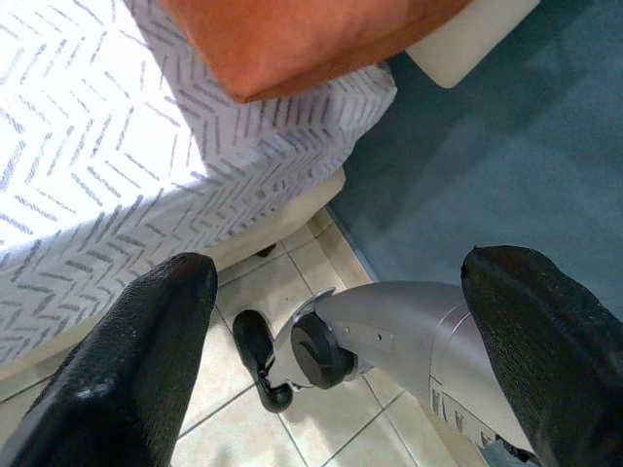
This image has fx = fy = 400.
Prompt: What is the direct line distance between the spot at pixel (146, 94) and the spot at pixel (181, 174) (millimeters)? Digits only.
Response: 65

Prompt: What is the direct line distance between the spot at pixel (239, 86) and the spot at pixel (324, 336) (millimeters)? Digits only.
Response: 255

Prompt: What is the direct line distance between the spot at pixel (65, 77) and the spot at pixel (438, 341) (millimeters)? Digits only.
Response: 322

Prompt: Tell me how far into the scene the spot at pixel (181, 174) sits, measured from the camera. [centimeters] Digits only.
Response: 31.0

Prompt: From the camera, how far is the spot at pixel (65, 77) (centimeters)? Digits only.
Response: 27.8

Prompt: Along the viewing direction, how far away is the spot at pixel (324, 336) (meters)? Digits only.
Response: 0.400

